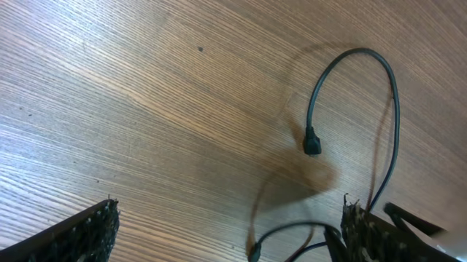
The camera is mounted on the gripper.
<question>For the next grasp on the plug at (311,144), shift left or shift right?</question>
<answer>right</answer>
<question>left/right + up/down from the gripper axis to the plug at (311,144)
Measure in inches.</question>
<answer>4.0 right / 3.2 down</answer>
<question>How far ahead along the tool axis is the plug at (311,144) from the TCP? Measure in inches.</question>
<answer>7.9</answer>
